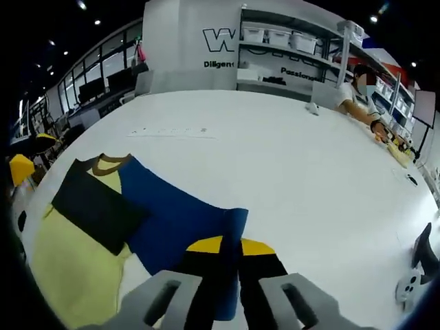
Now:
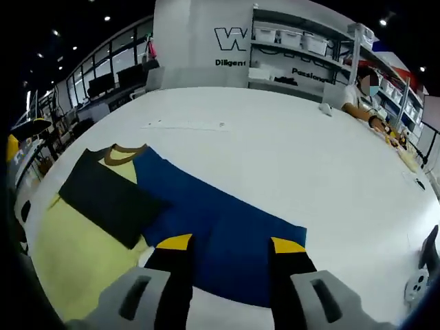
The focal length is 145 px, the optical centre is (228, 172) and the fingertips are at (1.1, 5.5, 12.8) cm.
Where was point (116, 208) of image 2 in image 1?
[103, 217]
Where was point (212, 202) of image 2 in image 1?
[189, 210]
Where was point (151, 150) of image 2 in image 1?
[135, 160]
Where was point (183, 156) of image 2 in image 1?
[165, 164]
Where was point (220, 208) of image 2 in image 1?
[197, 216]
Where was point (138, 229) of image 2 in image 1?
[122, 237]
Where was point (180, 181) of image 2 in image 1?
[161, 190]
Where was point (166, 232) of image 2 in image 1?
[147, 239]
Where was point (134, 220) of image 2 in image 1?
[119, 229]
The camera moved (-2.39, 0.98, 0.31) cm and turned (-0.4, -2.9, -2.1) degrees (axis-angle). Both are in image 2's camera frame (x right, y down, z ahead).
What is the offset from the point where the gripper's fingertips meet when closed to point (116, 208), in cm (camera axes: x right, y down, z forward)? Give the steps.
Same point in image 1: (103, 217)
Lens distortion: too large to triangulate
Estimated depth ≈ 16.9 cm
Right of the camera ≈ -17.2 cm
Down from the camera ≈ 5.6 cm
From the fingertips = (right, down, depth) − fingertips = (-17.2, 5.6, 16.9) − (1.1, 5.5, 12.8) = (-18.3, 0.1, 4.1) cm
Between the fingers? no
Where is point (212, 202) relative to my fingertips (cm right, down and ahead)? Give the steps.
Same point in image 1: (189, 210)
Lens distortion: too large to triangulate
Estimated depth ≈ 19.4 cm
Right of the camera = (x − centre x) × depth ÷ focal length = (212 − 228) × 19.4 ÷ 145 = -2.1 cm
Down from the camera = (y − centre y) × depth ÷ focal length = (202 − 172) × 19.4 ÷ 145 = 4.0 cm
From the fingertips = (right, down, depth) − fingertips = (-2.1, 4.0, 19.4) − (1.1, 5.5, 12.8) = (-3.2, -1.5, 6.6) cm
Between the fingers? no
